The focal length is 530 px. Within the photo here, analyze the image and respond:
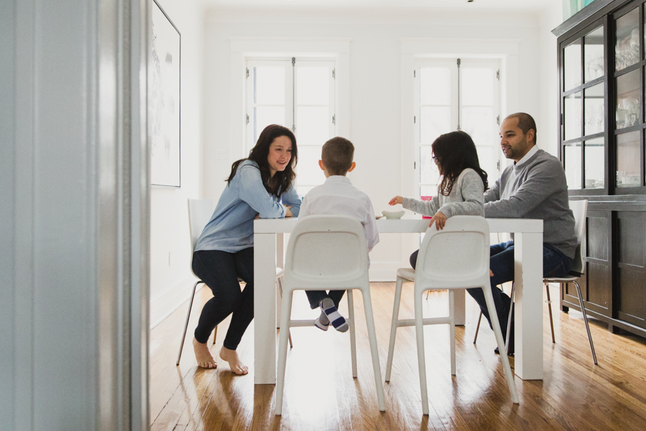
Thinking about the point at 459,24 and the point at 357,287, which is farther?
the point at 459,24

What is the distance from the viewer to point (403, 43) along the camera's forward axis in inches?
199

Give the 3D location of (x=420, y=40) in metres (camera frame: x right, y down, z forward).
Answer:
(0.95, -1.70, 5.06)

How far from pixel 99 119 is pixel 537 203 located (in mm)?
2139

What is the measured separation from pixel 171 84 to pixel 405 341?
2.41 m

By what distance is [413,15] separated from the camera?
5037mm

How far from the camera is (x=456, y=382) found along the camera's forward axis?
2.22m

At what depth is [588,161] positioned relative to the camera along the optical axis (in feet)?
11.3

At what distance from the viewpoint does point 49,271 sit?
2.65ft

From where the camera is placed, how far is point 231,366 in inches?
94.7

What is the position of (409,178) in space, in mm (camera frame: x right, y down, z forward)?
(838, -360, 5104)

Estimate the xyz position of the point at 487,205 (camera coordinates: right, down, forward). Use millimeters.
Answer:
(766, -49, 2444)

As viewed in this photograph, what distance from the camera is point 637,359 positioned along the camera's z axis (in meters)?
2.57

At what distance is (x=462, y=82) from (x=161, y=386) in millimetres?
4189

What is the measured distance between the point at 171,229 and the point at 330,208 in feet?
7.00

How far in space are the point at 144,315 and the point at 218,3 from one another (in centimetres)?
452

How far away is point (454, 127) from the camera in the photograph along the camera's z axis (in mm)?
5219

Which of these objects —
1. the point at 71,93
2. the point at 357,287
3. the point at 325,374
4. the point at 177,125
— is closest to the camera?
the point at 71,93

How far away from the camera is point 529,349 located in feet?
7.36

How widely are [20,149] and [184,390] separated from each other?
1577mm

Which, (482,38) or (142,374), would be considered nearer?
(142,374)

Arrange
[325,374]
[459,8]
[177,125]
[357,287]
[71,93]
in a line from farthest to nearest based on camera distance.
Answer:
1. [459,8]
2. [177,125]
3. [325,374]
4. [357,287]
5. [71,93]
